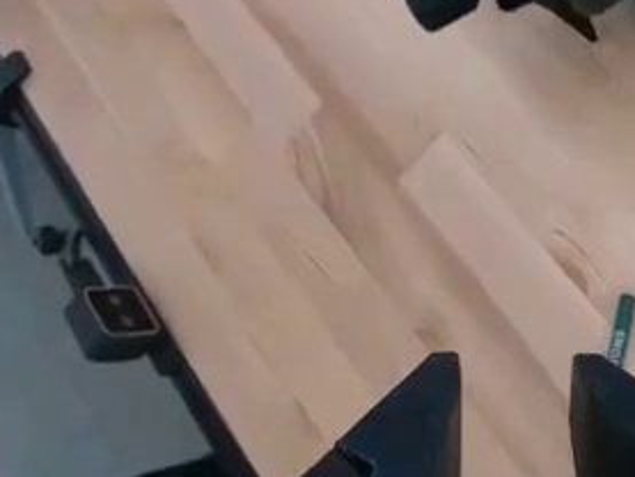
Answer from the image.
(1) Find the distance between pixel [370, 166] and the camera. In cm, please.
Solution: 46.7
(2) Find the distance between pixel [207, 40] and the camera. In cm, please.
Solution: 55.4
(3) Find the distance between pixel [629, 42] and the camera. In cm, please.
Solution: 38.0
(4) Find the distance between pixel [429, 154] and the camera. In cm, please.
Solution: 44.3
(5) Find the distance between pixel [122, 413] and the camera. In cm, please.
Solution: 172.1
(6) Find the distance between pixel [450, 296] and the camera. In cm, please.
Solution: 42.7
